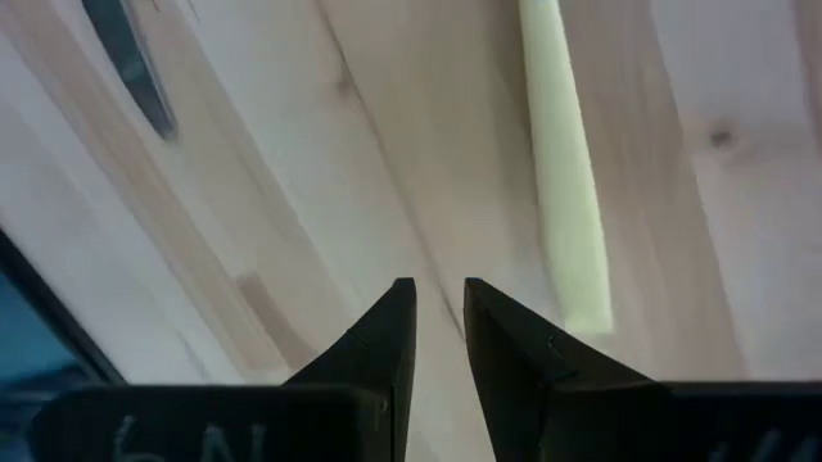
For the gripper to line up with the yellow handle at 565,193, what vertical move in the tool frame is needed?
Answer:
up 1.7 centimetres
Approach-axis distance from fingertips to the yellow handle at 565,193, please.
A: 4.1 centimetres
B: 8.1 centimetres
Answer:
A
Should the hand be moved left or right to match up with the yellow handle at 565,193?
A: left
B: right
Answer:
B
